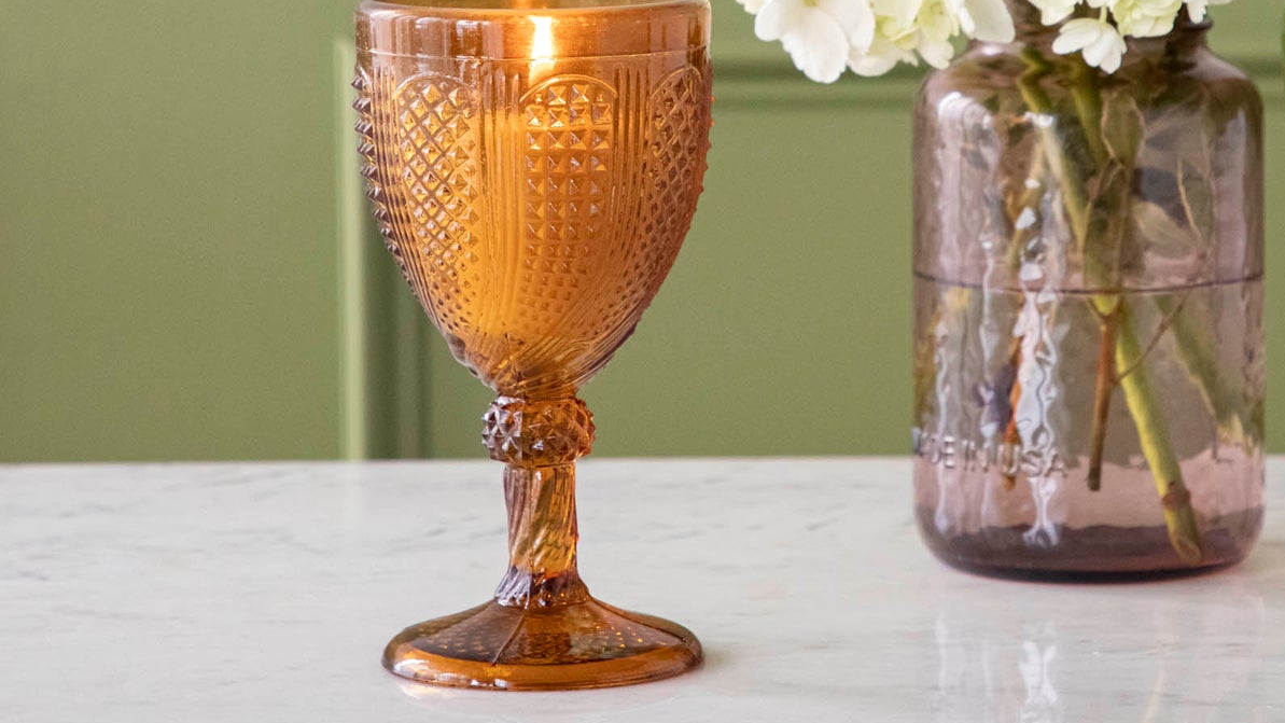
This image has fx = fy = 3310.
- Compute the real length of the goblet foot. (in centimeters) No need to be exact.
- 8 centimeters.
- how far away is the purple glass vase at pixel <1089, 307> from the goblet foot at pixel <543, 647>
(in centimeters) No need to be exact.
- 18 centimeters.
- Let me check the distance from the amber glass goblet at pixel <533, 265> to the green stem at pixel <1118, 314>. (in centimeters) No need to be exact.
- 18 centimeters.
